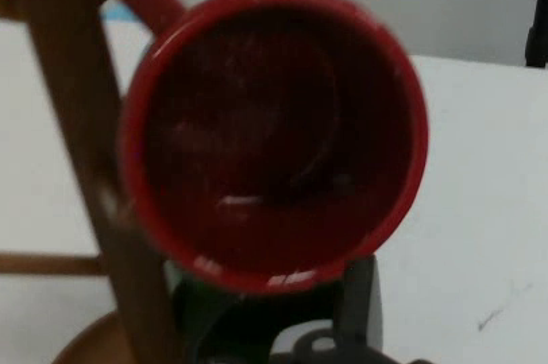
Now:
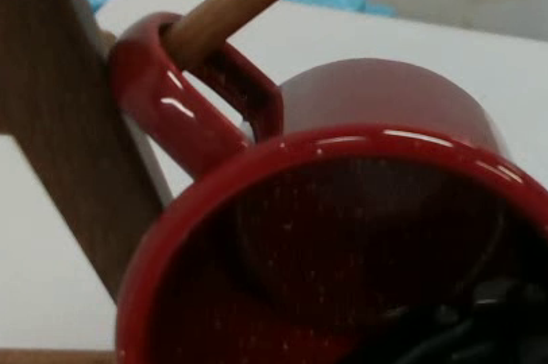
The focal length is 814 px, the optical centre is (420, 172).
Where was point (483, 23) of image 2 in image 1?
hidden
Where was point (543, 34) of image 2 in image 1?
hidden
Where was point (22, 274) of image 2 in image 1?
out of view
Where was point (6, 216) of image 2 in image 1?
out of view
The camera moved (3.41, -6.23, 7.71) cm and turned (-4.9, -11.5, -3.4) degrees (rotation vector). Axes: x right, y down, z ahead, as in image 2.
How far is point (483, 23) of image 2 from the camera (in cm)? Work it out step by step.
Match in image 1: hidden, so can't triangulate
Depth by eye: about 110.6 cm
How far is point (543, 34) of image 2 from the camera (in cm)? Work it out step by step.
Match in image 1: hidden, so can't triangulate
Depth by eye: about 109.9 cm
